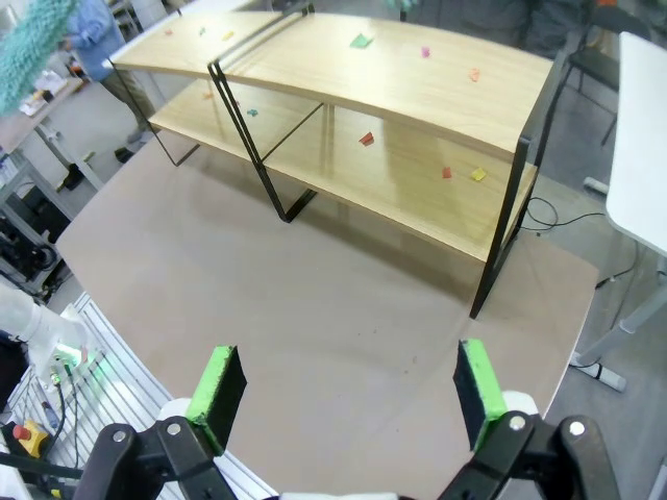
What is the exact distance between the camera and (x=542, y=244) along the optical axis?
0.607 m

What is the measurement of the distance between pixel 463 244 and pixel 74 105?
4.892 m

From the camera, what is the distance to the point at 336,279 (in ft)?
2.140

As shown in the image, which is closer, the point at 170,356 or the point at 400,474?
the point at 400,474

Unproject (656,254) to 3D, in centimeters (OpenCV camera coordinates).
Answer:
(163.2, -1.5, 140.7)

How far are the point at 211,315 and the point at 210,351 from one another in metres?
0.072

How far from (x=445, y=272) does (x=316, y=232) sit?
0.253 m

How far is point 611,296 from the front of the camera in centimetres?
137.5

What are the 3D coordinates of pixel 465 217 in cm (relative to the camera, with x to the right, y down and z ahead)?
(17.4, -5.4, 47.8)

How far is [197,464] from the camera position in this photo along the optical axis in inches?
3.06

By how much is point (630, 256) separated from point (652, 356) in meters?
0.517

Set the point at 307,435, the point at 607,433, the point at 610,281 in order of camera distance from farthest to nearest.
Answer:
1. the point at 610,281
2. the point at 607,433
3. the point at 307,435

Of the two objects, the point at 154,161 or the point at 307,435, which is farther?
the point at 154,161

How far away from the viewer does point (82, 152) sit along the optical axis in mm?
2787

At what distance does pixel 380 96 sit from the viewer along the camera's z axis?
0.354 meters

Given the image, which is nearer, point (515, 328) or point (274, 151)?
point (515, 328)

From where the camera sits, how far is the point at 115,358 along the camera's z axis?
80.5 cm

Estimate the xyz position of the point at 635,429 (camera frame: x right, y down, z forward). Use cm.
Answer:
(121.6, 69.6, 104.9)

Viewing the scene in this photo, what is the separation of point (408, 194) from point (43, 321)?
2.851ft

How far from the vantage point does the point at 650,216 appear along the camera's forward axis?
58.7cm

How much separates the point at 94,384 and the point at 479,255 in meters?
0.904

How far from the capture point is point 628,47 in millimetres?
930

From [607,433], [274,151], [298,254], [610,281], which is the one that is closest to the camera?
[274,151]
